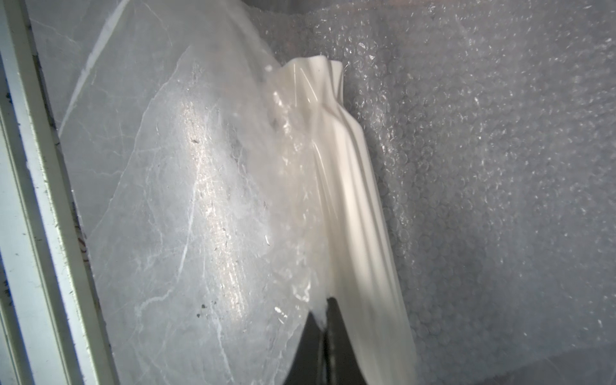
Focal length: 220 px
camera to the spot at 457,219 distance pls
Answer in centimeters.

It's roughly 18.2cm from the lens.

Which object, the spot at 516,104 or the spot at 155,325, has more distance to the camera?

The spot at 516,104 is deeper.

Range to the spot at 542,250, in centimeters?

Estimated at 18.9cm.

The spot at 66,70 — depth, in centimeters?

Maybe 15.6cm.

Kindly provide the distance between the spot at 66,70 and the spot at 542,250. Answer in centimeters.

roughly 40.3cm

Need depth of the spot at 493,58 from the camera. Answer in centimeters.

Around 18.5cm.

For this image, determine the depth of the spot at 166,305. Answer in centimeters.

Depth: 16.2cm.

